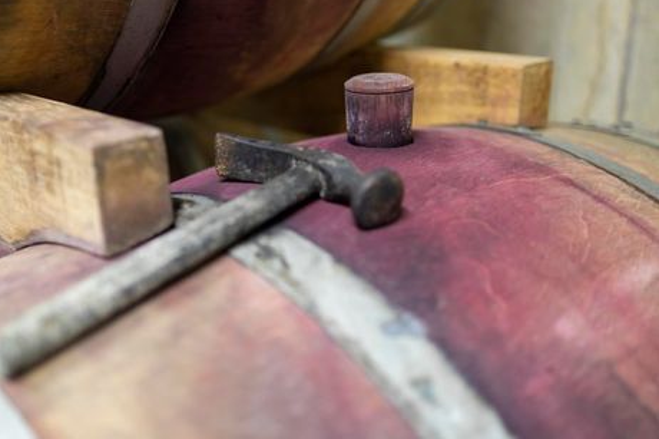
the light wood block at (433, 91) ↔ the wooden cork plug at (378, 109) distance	11.1 inches
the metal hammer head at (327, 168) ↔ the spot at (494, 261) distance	4.5 inches
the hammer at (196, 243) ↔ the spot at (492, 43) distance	29.3 inches
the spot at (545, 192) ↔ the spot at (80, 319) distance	12.3 inches
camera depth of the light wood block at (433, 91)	41.8 inches
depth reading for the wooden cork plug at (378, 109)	31.1 inches
